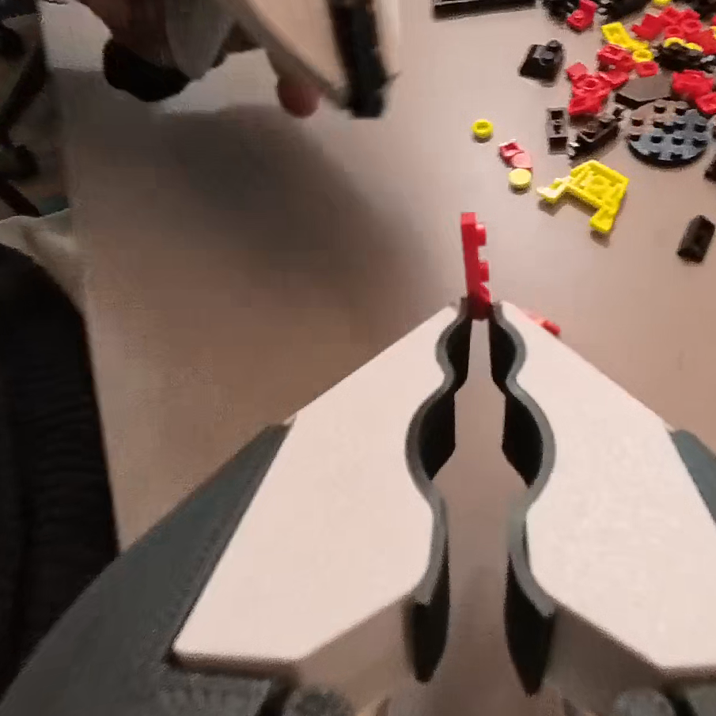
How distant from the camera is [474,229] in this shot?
0.441 ft

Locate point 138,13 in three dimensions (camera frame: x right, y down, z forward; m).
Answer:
(-0.066, -0.110, 0.223)

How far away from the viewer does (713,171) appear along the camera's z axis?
0.21 m

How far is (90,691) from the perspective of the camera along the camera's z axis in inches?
2.65

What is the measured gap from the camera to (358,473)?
8.8 cm

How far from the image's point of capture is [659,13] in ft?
0.86

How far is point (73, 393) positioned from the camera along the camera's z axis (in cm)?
24.8

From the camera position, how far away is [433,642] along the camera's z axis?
77 mm

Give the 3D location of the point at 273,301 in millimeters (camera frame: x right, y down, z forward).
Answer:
(-26, -20, 237)

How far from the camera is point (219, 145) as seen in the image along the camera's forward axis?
28.2 cm

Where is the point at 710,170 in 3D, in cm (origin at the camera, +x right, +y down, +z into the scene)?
(13.1, -6.9, 21.4)

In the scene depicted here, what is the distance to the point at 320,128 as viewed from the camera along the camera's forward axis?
274 millimetres
